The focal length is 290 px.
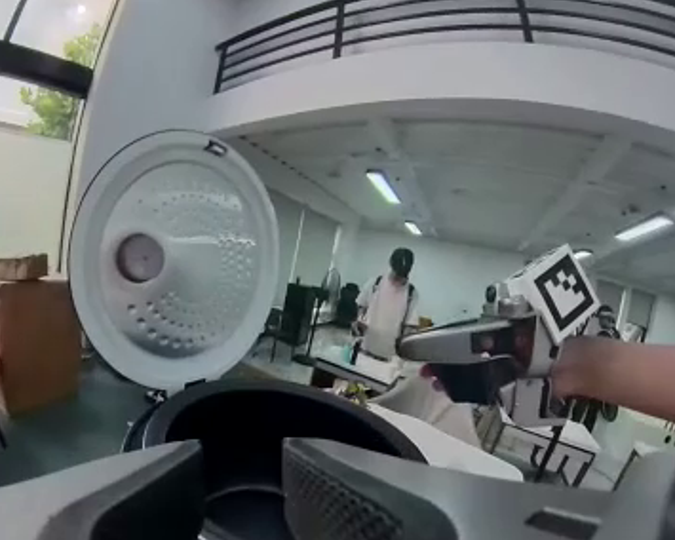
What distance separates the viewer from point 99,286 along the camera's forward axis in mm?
178

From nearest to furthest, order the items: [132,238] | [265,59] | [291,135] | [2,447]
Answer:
[132,238], [2,447], [265,59], [291,135]

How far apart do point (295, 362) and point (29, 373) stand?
10.936ft

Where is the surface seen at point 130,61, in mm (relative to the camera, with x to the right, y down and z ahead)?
(-1848, -2188, 2043)

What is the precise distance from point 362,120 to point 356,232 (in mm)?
3616

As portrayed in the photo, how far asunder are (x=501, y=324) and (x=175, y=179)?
0.32 m

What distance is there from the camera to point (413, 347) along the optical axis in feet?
0.90

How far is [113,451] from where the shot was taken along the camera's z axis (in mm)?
971

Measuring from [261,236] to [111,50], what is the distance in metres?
3.24

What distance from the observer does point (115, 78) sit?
1.95 meters

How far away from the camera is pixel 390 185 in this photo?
3.70 meters

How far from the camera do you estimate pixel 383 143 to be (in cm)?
291.9

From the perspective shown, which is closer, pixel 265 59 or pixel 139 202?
pixel 139 202

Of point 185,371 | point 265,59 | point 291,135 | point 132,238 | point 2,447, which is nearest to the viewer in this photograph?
point 132,238

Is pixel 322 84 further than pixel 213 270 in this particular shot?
Yes

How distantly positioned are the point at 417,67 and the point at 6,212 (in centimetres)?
349.5

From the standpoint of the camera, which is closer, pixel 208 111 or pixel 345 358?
pixel 345 358

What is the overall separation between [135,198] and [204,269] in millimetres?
104

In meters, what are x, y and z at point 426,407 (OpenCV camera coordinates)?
(0.406, 0.570, 1.187)

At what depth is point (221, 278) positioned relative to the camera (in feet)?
1.00

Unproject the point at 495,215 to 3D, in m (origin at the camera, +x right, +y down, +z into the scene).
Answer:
(2.553, -0.874, 4.687)

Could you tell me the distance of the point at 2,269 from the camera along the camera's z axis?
0.82 meters

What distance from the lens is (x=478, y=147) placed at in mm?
2869
